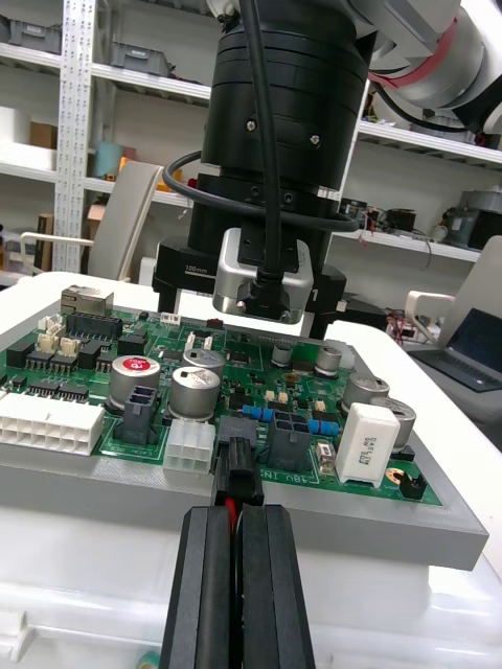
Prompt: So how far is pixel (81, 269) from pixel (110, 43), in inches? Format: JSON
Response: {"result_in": 52.3}

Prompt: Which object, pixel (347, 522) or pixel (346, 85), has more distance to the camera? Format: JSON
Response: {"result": "pixel (346, 85)"}

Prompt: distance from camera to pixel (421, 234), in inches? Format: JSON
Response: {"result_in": 111.6}

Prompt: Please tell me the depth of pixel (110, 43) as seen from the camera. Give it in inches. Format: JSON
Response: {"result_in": 93.1}

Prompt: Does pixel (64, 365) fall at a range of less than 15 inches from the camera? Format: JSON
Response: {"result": true}

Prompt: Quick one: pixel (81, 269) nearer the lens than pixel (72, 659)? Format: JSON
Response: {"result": false}

